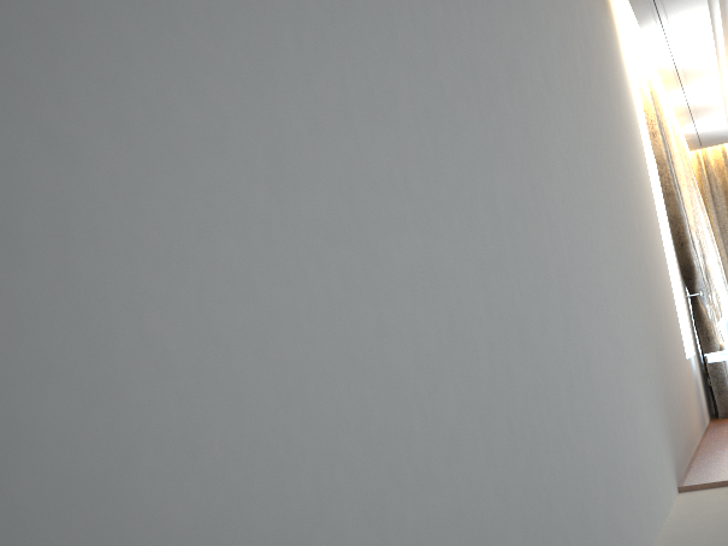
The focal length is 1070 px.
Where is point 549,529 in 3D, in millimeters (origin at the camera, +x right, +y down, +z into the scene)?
(580, 803, 3331)

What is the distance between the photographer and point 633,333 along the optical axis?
655cm

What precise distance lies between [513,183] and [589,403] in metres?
1.14

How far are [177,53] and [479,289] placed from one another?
164 cm

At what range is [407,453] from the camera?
7.35 ft

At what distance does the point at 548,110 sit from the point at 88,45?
3.89 m

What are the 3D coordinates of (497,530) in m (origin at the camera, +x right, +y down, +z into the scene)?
(0.35, 0.67, 2.77)

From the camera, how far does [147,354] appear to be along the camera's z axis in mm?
1391

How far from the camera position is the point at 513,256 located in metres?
3.63

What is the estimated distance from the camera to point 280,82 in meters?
1.99

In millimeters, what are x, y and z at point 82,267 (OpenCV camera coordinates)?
(-335, -7, 1294)

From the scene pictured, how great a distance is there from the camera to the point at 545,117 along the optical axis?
493 cm

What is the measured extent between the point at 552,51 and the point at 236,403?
444 centimetres

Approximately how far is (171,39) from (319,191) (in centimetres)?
53

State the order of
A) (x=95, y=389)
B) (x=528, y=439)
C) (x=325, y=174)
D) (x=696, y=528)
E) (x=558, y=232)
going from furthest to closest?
1. (x=696, y=528)
2. (x=558, y=232)
3. (x=528, y=439)
4. (x=325, y=174)
5. (x=95, y=389)

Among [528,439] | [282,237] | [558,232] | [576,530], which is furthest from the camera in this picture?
[558,232]

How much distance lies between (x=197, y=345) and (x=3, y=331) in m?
0.40

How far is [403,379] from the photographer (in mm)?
2309

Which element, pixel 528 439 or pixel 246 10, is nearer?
pixel 246 10

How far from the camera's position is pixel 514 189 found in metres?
3.88

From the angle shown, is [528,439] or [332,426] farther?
[528,439]

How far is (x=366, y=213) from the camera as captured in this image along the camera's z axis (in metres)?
2.29

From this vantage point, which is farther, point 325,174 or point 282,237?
point 325,174
